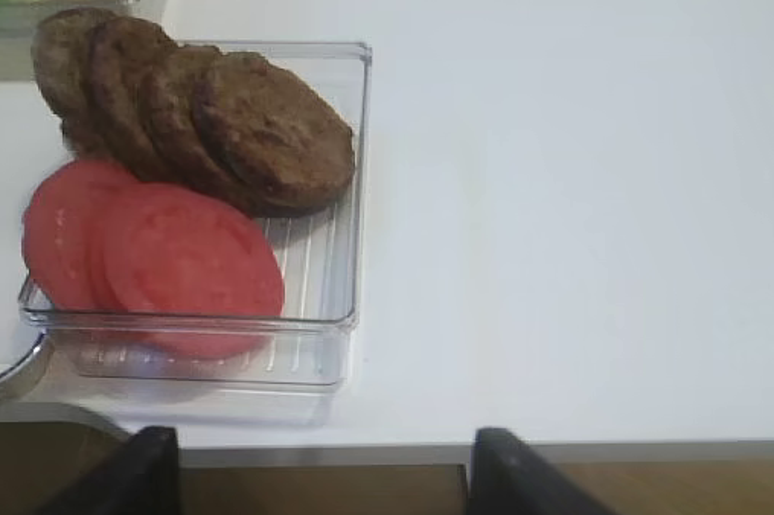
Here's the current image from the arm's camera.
Input: What is the full left/right, up/down, forward/back move of the jaws toward the rough brown patty located at x=264, y=122 in inches? Use signs: + is left and down and forward.
Output: (1.1, -1.1, 10.9)
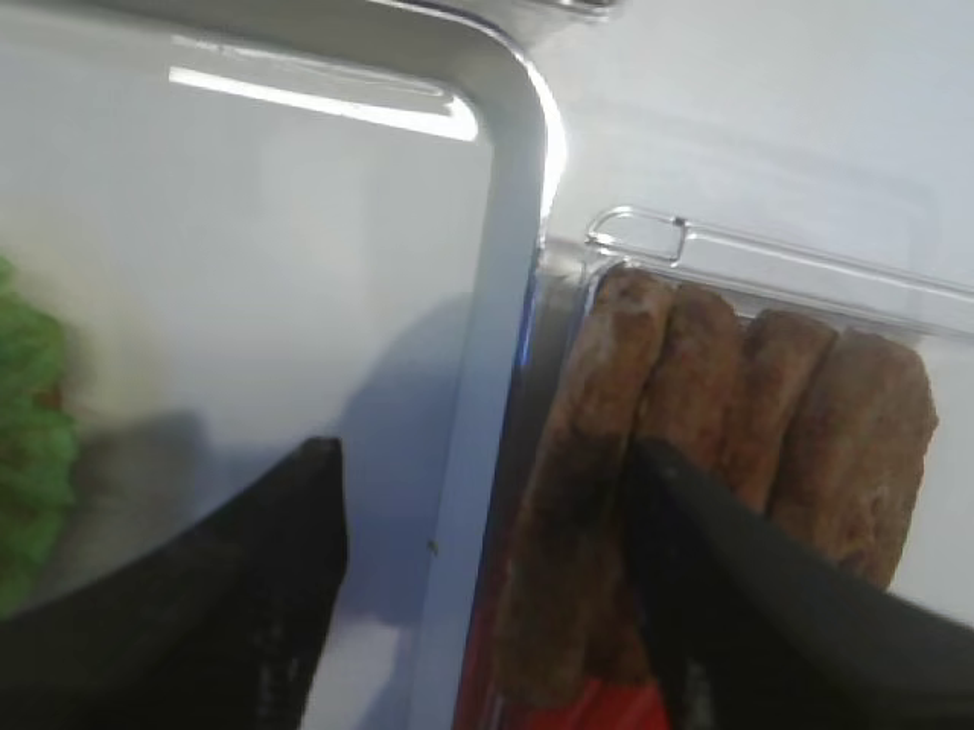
Input: What is the full left/right, up/down, forward/back move of the jaws toward the brown patty located at x=556, y=578 in inches? Use signs: + is left and down and forward.
Output: (-0.5, 1.0, 0.3)
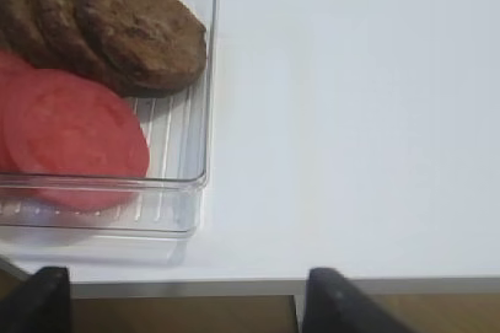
Input: What is the full left/right, up/down, forward/back move of the jaws toward the rough brown patty located at x=135, y=22 in inches? Positive means left and down and forward.
Output: (1.2, -1.0, 10.9)
